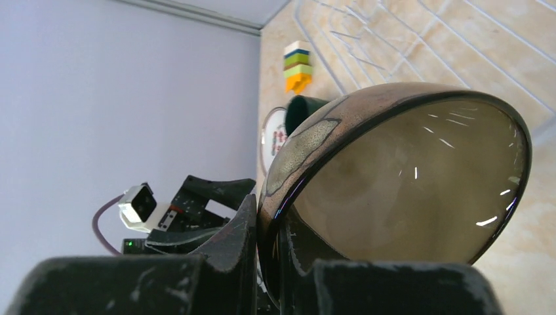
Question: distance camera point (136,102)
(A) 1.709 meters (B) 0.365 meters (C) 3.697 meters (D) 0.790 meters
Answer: D

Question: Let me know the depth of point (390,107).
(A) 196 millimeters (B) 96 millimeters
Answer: B

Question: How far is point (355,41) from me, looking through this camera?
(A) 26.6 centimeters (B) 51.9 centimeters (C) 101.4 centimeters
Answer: B

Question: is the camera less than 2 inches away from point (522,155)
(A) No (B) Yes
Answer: A

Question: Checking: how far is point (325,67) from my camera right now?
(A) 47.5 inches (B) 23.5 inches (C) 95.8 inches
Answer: B

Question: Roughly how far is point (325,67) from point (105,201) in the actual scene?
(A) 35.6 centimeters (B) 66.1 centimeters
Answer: B

